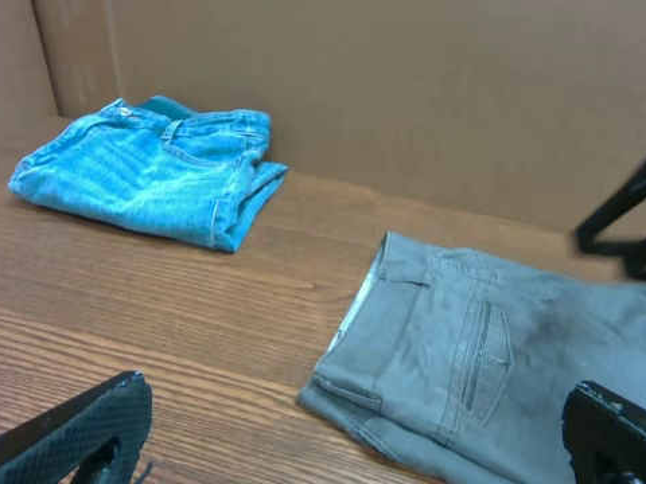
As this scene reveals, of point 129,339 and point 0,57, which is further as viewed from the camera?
point 0,57

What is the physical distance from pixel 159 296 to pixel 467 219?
395 mm

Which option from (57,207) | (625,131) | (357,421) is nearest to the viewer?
(357,421)

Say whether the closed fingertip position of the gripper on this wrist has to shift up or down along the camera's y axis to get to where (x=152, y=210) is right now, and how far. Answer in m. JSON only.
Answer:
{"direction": "up", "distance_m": 0.065}

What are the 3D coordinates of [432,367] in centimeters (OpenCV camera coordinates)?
(8.2, 9.3, 31.7)

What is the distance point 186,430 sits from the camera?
0.882 feet

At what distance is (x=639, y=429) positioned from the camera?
2.64 inches

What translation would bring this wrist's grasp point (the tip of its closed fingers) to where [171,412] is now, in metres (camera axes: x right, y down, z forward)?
(-0.101, 0.072, 0.184)

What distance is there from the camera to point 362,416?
28.0 centimetres

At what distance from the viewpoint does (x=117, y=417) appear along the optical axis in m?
0.087

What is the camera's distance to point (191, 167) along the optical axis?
51.8cm

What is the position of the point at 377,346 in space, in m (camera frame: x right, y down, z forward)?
(0.042, 0.079, 0.330)

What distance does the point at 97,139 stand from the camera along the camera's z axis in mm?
500

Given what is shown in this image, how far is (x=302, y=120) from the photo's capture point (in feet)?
1.974

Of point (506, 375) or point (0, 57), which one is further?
point (0, 57)

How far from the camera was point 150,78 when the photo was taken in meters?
0.633

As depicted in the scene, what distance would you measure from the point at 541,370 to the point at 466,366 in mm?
59

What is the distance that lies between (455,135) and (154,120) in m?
0.385

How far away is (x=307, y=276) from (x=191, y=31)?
38.0 cm

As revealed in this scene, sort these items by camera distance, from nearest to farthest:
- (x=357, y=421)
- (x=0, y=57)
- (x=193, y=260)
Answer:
(x=357, y=421)
(x=193, y=260)
(x=0, y=57)

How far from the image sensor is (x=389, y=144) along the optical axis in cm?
58.4

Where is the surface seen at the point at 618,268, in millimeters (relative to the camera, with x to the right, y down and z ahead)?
(369, 33, 512)

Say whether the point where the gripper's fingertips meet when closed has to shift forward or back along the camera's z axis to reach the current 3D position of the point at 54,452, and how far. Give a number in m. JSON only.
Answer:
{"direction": "back", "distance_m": 0.025}

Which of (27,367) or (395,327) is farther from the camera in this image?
(395,327)

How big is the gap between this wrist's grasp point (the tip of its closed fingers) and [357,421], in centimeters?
20.1

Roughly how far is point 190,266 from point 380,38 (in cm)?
34.7

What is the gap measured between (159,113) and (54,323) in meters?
0.356
